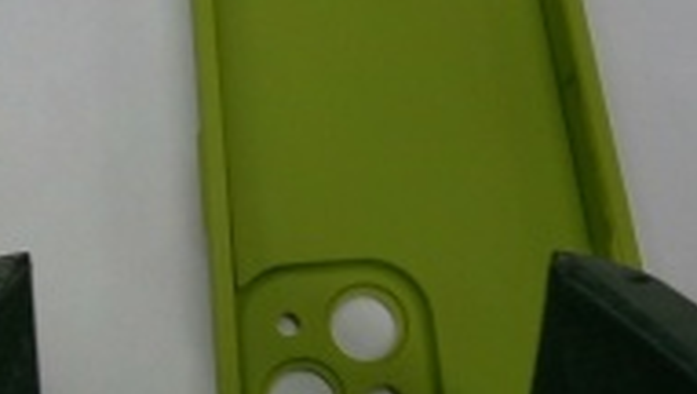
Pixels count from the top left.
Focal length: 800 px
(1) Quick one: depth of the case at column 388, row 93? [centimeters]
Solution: 16.5 centimeters
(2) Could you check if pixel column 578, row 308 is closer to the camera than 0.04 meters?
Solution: no
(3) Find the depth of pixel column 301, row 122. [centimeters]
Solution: 16.0 centimeters
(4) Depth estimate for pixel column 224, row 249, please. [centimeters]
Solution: 14.5 centimeters
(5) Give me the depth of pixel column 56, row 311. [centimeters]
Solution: 14.1 centimeters
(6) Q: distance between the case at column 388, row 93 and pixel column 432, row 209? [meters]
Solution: 0.026 meters
